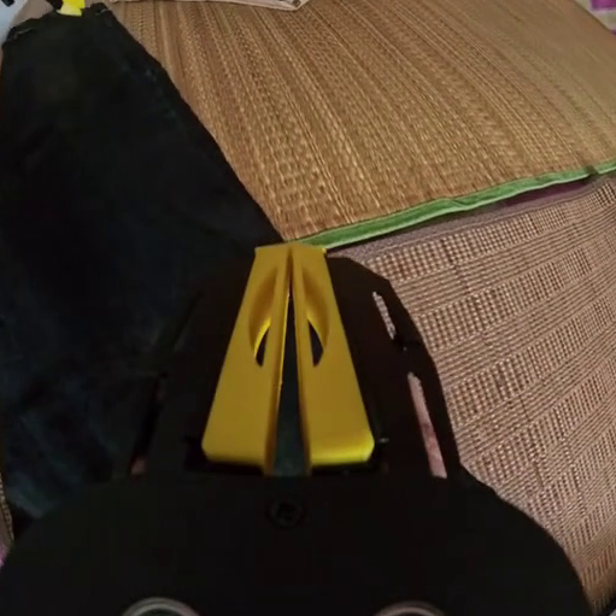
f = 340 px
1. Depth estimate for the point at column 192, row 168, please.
Depth: 38.4 centimetres.
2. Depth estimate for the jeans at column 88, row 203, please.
Depth: 34.9 centimetres.
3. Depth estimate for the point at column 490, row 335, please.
Depth: 38.3 centimetres.
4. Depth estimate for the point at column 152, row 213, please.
Depth: 35.8 centimetres.
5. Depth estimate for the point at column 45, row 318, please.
Depth: 30.9 centimetres.
